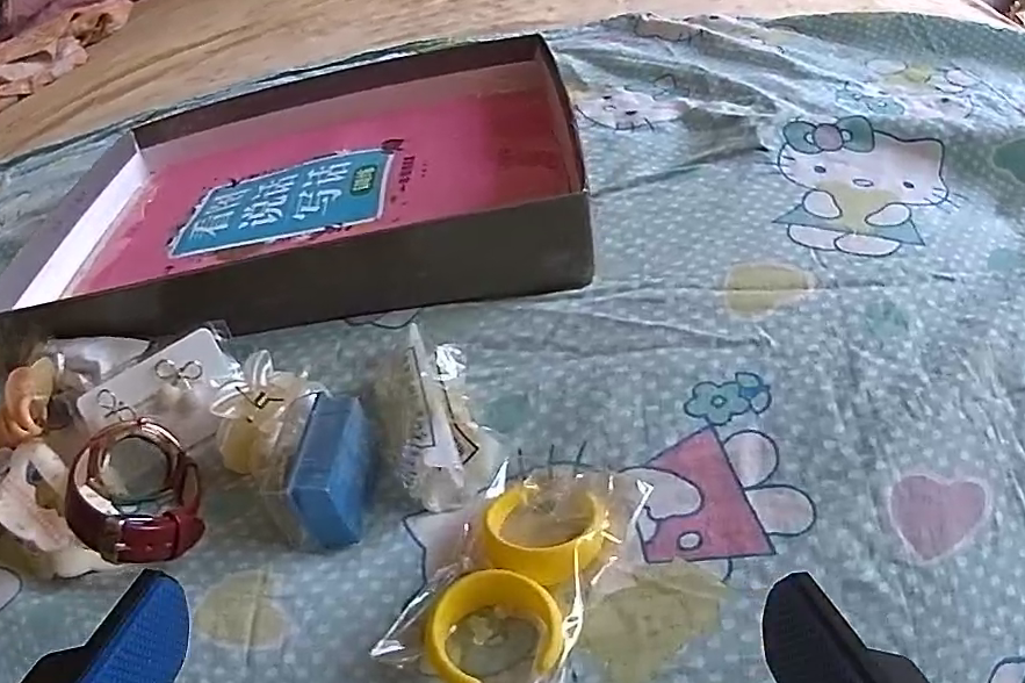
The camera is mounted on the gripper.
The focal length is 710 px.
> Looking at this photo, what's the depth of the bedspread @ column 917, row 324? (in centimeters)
22.7cm.
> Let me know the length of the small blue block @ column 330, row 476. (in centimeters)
4.9cm.
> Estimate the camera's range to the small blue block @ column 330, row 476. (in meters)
0.209m.
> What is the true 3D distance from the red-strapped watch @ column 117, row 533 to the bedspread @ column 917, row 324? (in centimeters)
28.2cm.
